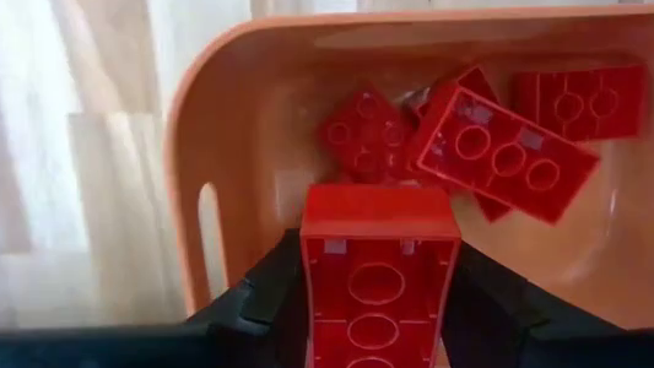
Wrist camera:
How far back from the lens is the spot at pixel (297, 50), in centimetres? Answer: The depth is 14.1 centimetres.
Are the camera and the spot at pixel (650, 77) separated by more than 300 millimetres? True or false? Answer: false
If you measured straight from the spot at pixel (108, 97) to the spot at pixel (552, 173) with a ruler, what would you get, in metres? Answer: Estimated: 0.193 metres.
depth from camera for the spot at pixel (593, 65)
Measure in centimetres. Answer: Roughly 16.8 centimetres.
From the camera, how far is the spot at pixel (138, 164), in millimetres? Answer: 192 millimetres, roughly.
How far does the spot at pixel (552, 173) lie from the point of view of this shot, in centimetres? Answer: Its depth is about 15.0 centimetres.
